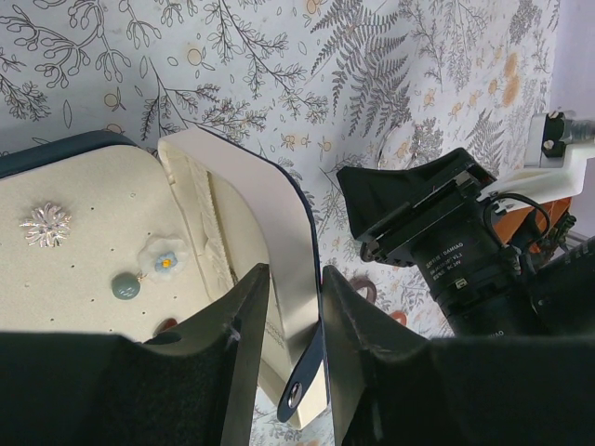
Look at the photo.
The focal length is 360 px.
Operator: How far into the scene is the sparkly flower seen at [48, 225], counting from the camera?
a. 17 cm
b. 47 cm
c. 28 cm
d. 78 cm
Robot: a.
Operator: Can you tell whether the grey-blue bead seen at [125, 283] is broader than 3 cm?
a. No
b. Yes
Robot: a.
